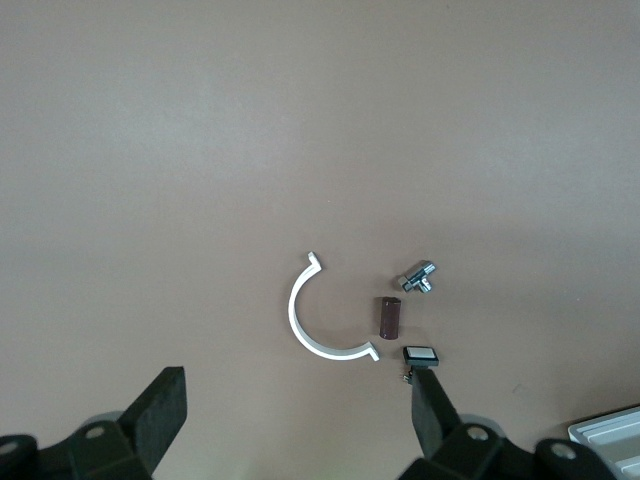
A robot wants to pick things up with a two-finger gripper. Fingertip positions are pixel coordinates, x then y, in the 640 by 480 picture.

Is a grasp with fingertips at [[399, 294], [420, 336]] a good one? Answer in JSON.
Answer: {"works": false, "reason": "slips"}

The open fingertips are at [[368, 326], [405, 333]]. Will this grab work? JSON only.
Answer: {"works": true}

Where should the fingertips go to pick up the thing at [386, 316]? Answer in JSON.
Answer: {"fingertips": [[373, 315], [403, 317]]}

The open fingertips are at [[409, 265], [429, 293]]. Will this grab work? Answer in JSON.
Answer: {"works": true}

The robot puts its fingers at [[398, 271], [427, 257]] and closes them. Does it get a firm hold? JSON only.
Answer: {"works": false, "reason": "slips"}

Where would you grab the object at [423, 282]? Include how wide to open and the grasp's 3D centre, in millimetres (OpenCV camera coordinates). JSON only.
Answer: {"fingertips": [[397, 293], [440, 261]], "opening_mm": 83, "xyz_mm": [149, 52, 605]}

